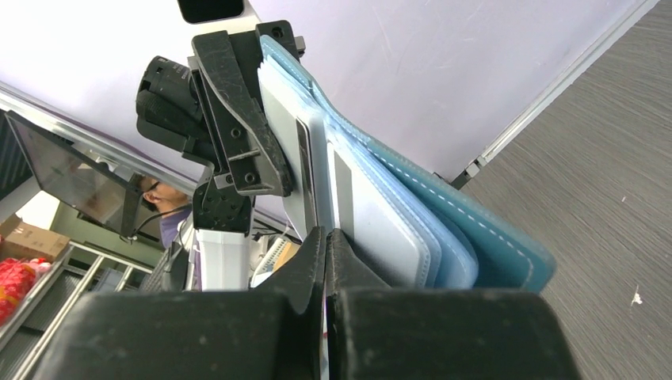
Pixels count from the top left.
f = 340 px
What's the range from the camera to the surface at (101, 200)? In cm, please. 61.6 centimeters
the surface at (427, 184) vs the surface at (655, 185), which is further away the surface at (655, 185)
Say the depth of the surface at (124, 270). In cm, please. 382.5 centimeters
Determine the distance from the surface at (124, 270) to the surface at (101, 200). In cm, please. 382.9 centimeters
